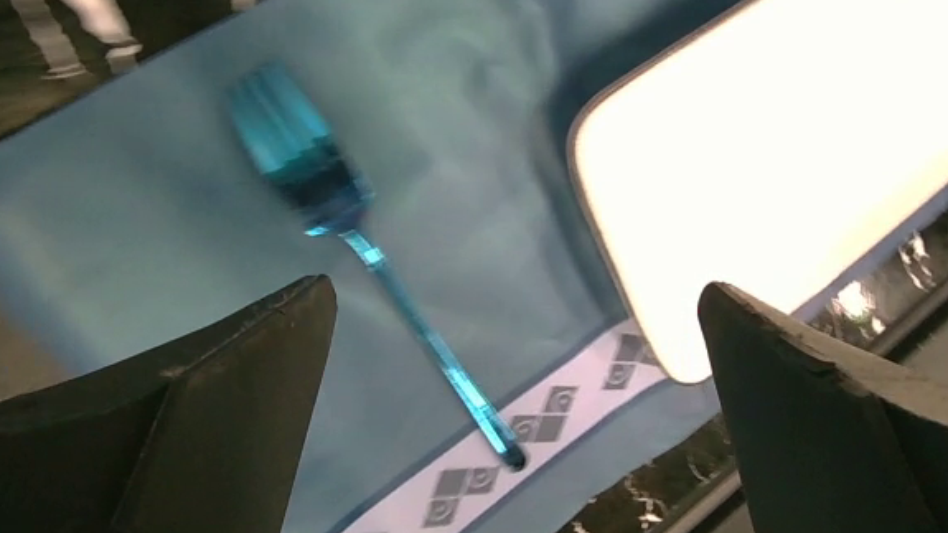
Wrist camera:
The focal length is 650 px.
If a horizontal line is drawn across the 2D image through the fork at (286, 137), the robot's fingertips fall below it.
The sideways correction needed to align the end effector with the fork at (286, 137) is 75 mm left.
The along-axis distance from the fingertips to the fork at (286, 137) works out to 69 mm.
